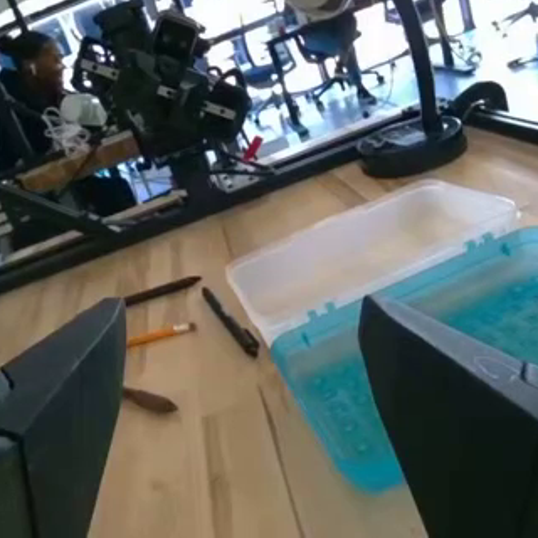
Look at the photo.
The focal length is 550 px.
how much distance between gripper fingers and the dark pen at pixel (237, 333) About 13.5 in.
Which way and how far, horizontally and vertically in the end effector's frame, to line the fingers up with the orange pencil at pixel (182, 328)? 1.2 in to the left, 7.7 in down.
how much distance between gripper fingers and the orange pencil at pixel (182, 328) About 15.3 in.
